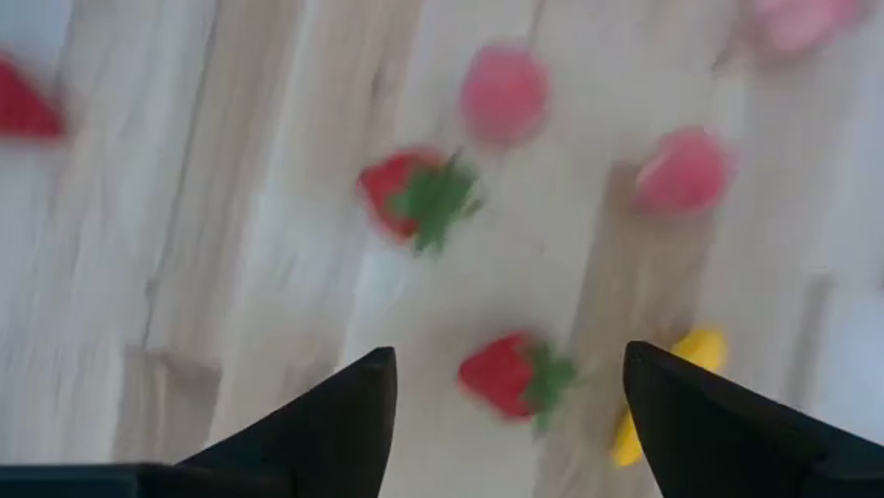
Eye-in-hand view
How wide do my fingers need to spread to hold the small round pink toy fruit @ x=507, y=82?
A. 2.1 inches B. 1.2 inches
B
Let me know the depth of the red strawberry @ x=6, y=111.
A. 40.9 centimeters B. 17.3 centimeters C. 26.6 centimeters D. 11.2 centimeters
B
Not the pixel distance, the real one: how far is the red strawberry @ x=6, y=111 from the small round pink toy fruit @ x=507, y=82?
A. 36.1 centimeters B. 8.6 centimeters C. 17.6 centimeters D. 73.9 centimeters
C
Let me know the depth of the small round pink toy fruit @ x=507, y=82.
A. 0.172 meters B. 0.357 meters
A
